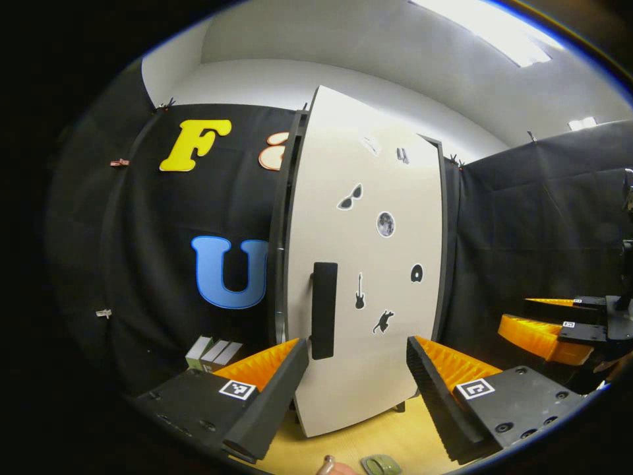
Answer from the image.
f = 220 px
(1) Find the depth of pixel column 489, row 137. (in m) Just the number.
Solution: 1.374
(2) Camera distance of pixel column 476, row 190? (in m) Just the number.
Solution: 0.992
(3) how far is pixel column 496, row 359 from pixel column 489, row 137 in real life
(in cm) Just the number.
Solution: 223.8
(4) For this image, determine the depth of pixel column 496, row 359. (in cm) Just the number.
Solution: 60.3
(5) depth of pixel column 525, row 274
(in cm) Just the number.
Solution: 61.0
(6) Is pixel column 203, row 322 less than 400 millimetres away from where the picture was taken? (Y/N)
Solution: N
